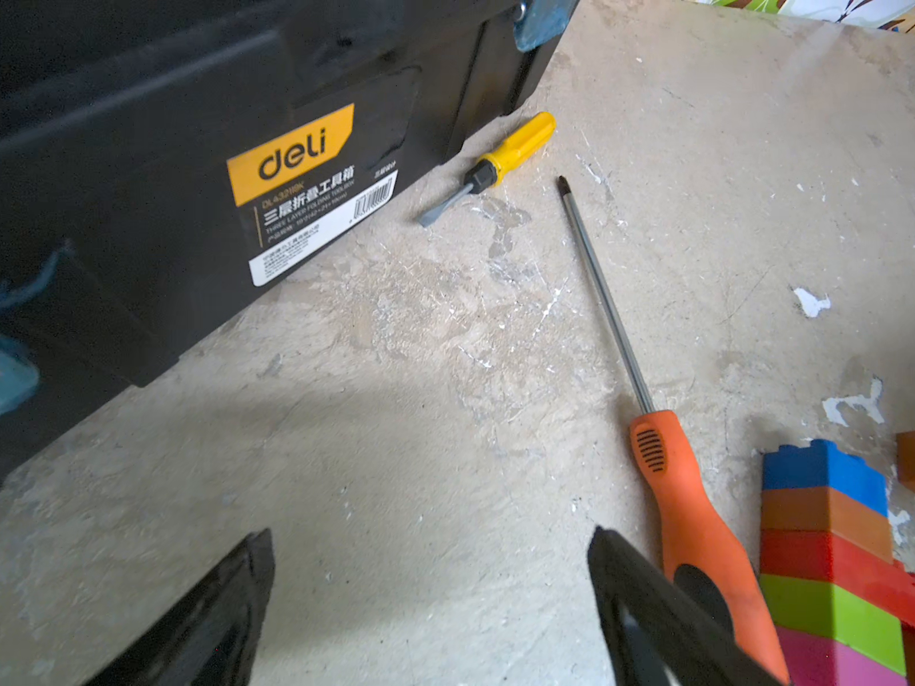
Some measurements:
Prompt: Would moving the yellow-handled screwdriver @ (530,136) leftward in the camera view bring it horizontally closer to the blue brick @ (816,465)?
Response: no

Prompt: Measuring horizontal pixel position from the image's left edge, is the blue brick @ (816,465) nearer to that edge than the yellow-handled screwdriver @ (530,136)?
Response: no

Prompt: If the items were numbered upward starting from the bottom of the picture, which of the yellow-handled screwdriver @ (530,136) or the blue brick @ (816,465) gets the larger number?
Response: the yellow-handled screwdriver

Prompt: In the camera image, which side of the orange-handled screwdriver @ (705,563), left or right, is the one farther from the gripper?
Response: right

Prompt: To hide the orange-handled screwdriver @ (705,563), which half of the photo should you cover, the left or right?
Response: right

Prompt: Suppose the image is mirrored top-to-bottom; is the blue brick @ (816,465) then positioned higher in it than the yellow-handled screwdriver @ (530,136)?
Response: yes

